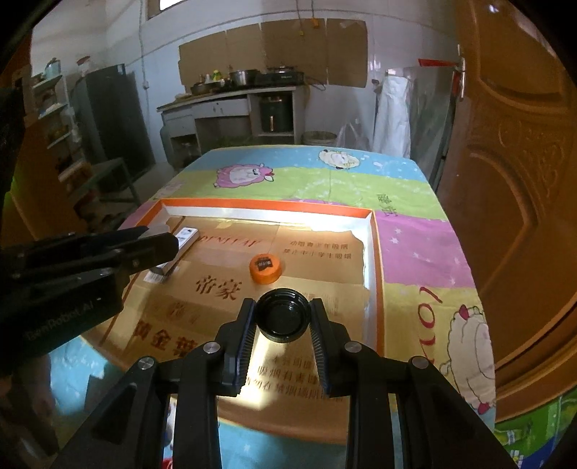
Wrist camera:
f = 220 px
### Does the orange cap near [265, 269] measure wider than 1.3 cm across?
Yes.

### Give the 3D distance separating the orange cap near [265, 269] and the black cap near [283, 311]. In centimetres, please. Round it. Leave out the unit.
9

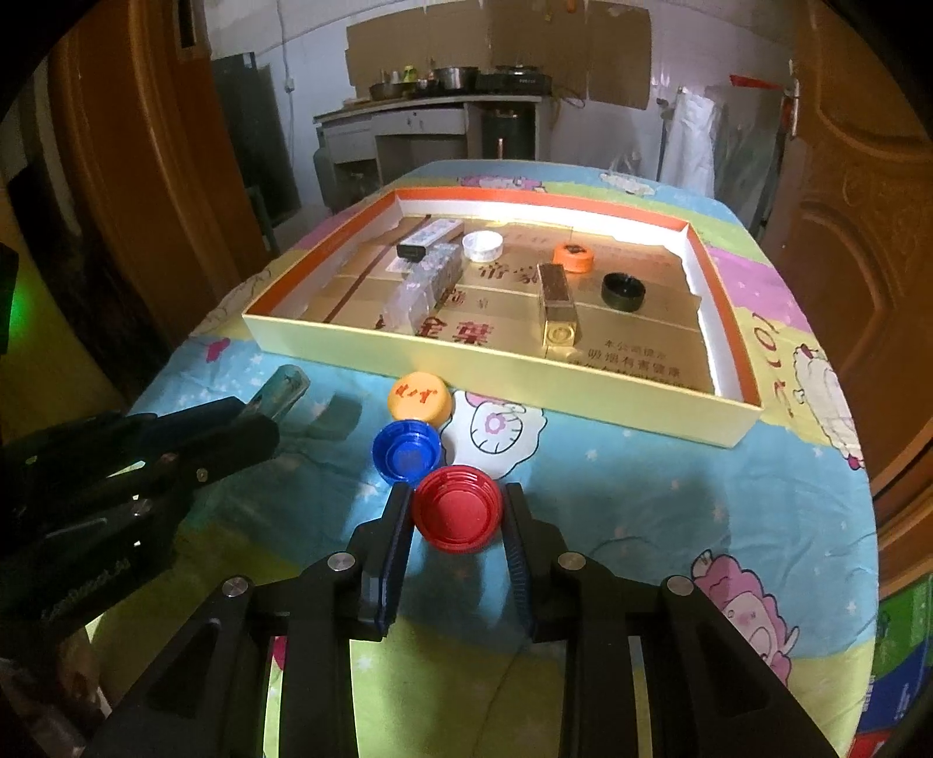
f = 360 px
### Give the 3D distance separating the yellow-orange cap near [419, 396] and the brown strip near [383, 251]. In centimetres, please. Round it. Leave out the unit.
18

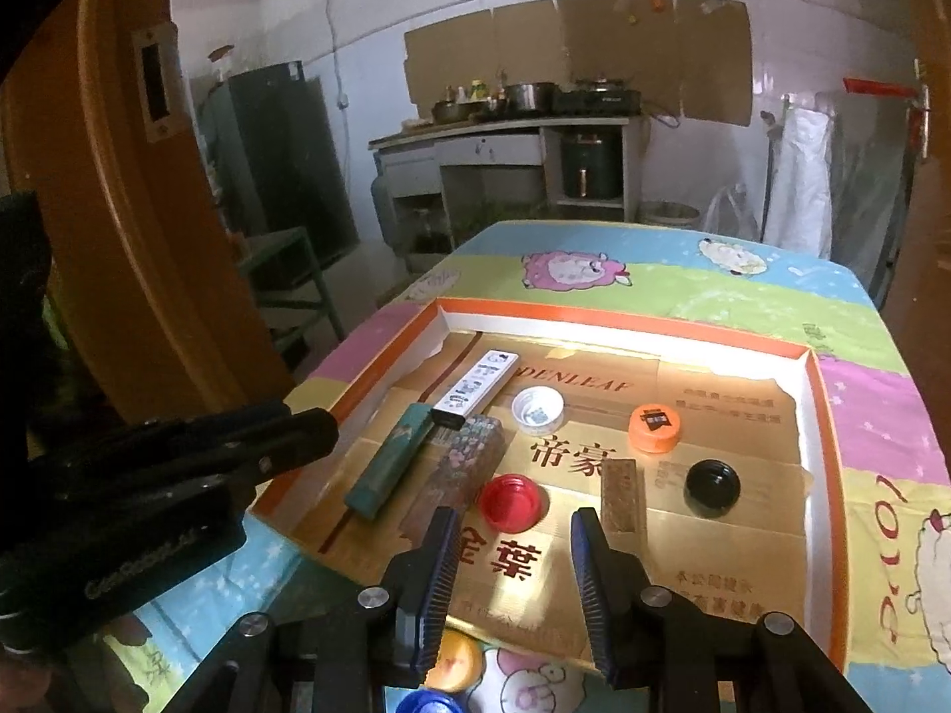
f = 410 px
### Give the 3D distance separating the black cap near [712, 486] and the brown strip near [476, 339]. In centimetres, please. Round it. Leave out the unit.
22

